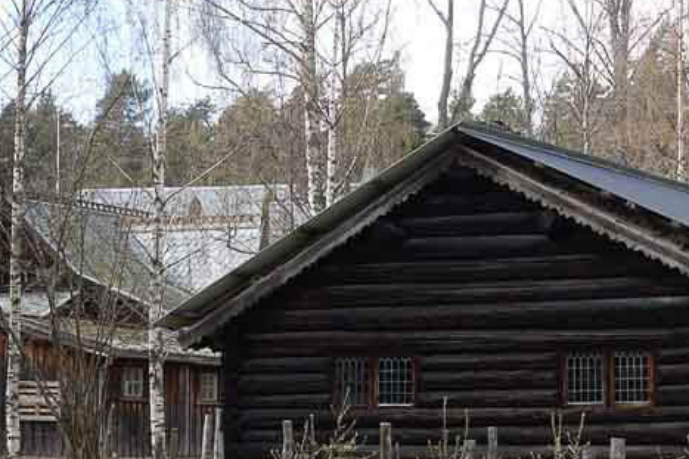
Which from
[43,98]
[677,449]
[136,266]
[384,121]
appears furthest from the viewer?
[384,121]

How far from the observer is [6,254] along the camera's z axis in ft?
132

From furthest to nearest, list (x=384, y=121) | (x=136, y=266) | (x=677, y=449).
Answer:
1. (x=384, y=121)
2. (x=136, y=266)
3. (x=677, y=449)

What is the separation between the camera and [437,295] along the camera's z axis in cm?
2181

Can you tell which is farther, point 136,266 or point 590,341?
point 136,266

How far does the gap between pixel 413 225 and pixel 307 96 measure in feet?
25.3

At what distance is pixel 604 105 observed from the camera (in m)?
50.7

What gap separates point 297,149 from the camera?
46186 millimetres

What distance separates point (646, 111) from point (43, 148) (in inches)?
939

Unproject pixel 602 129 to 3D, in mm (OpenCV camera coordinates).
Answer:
(7816, -3022, 48675)

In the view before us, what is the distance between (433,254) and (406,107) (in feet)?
147

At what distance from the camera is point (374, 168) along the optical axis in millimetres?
52700

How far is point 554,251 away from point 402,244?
2140 millimetres

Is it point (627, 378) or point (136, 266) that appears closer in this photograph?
point (627, 378)

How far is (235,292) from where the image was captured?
73.6 ft

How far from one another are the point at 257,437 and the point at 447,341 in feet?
10.4

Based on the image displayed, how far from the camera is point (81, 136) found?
2269 inches

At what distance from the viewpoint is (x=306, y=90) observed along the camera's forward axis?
95.8 feet

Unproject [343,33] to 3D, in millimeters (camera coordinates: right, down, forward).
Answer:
(-39, -4275, 35015)

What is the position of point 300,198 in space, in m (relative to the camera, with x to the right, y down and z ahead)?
(-1.16, -0.81, 41.62)

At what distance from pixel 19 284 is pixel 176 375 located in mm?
6605

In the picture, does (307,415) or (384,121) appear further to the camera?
(384,121)

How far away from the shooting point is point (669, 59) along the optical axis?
154 ft
